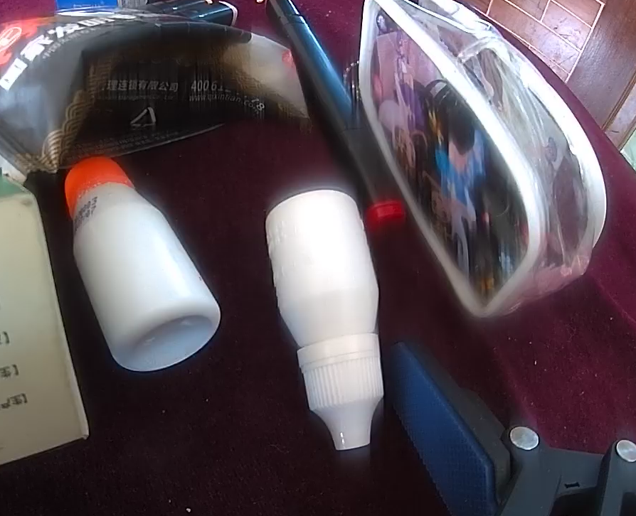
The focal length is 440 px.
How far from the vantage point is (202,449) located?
0.094m

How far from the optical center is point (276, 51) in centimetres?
13.2

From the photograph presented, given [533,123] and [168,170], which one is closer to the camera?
[533,123]

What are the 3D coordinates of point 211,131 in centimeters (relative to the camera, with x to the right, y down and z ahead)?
(-3.6, -4.5, 14.6)

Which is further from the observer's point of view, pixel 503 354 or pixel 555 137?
pixel 503 354

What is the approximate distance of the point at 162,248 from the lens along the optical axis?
3.72 inches

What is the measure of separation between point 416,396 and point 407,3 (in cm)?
10.2

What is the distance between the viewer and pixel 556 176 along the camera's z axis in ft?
0.279

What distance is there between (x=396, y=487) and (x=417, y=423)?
1.9cm

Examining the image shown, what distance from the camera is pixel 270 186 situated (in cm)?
13.8

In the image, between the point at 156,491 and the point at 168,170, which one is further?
the point at 168,170

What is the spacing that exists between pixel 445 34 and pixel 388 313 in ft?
0.250

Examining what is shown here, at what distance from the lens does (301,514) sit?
0.092m

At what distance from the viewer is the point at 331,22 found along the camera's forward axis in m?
0.204

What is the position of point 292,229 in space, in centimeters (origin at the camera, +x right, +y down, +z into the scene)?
(-0.6, -0.7, 10.7)

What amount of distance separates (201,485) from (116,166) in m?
0.089

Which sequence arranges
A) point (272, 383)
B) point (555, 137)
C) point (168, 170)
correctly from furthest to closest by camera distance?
point (168, 170) → point (272, 383) → point (555, 137)

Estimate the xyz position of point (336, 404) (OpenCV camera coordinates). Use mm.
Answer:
(5, 33, 97)

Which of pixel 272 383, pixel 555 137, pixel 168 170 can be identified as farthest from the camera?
pixel 168 170

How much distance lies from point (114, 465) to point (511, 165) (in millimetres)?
109

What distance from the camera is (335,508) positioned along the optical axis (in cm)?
9.4

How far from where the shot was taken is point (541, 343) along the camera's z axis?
0.131m

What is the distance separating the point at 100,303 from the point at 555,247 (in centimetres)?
10.4
